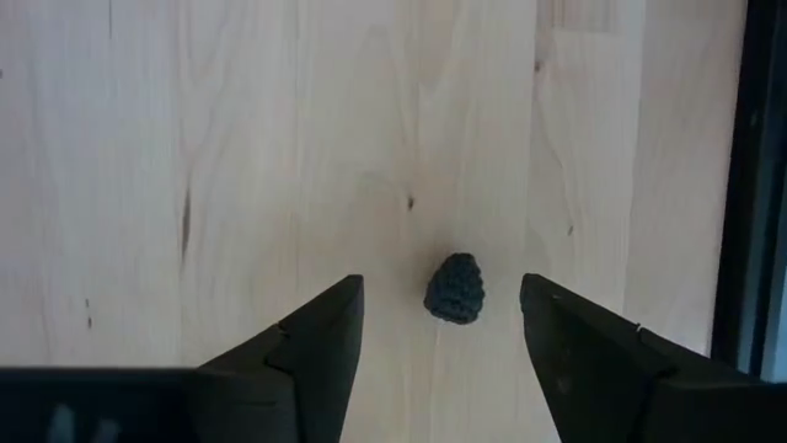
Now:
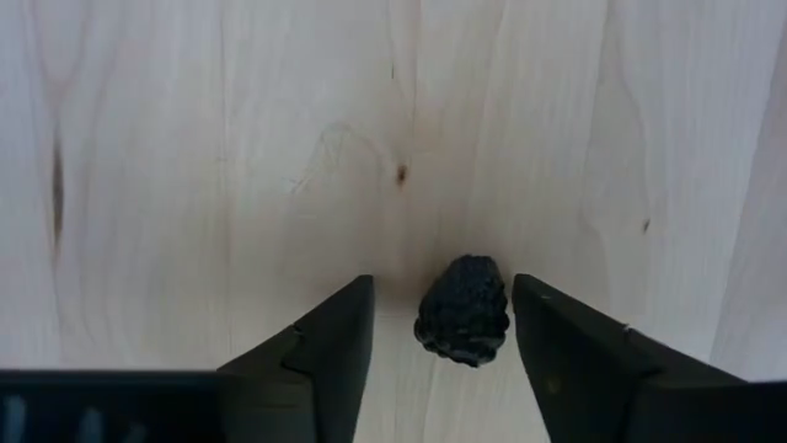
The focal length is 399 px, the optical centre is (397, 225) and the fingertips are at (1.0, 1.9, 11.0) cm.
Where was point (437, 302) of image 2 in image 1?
[437, 284]
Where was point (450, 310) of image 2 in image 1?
[446, 289]
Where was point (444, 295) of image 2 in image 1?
[442, 280]
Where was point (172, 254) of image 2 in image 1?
[259, 261]
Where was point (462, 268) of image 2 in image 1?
[453, 262]
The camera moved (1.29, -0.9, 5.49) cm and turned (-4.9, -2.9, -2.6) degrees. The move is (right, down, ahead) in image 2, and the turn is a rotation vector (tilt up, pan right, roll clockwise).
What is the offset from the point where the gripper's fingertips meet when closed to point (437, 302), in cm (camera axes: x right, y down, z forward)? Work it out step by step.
Same point in image 1: (437, 284)
Lens distortion: small
Corrected for the turn = (437, 284) rotated by (4.9, 2.9, 2.6) degrees = (455, 252)
Shift in y = 252 − 302 = -50 px
Pixels from centre = 252 − 225 = 27 px
Depth = (focal length × move down − pixels from centre × move ahead) ÷ shift = (399 × (-0.9) − 27 × 5.49) ÷ (-50) = (-359.1 − 148.23) ÷ (-50) = -507.33 ÷ (-50) = 10.1 cm
Right of the camera = (x − centre x) × depth ÷ focal length = (437 − 397) × 10.1 ÷ 399 = 1.0 cm
Down from the camera = (y − centre y) × depth ÷ focal length = (302 − 225) × 10.1 ÷ 399 = 1.9 cm
From the fingertips = (right, down, depth) − fingertips = (1.0, 1.9, 10.1) − (1.0, 1.9, 11.0) = (0.0, 0.0, -0.9) cm
If I closed now, would that point be between the fingertips? yes
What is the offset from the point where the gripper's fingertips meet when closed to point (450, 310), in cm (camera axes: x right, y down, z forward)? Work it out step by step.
Same point in image 1: (446, 289)
Lens distortion: small
Corrected for the turn = (446, 289) rotated by (4.9, 2.9, 2.6) degrees = (464, 257)
Shift in y = 257 − 310 = -53 px
Pixels from centre = 257 − 225 = 32 px
Depth = (focal length × move down − pixels from centre × move ahead) ÷ shift = (399 × (-0.9) − 32 × 5.49) ÷ (-53) = (-359.1 − 175.68) ÷ (-53) = -534.78 ÷ (-53) = 10.1 cm
Right of the camera = (x − centre x) × depth ÷ focal length = (450 − 397) × 10.1 ÷ 399 = 1.3 cm
Down from the camera = (y − centre y) × depth ÷ focal length = (310 − 225) × 10.1 ÷ 399 = 2.2 cm
From the fingertips = (right, down, depth) − fingertips = (1.3, 2.2, 10.1) − (1.0, 1.9, 11.0) = (0.3, 0.3, -0.9) cm
If I closed now, would that point be between the fingertips? yes
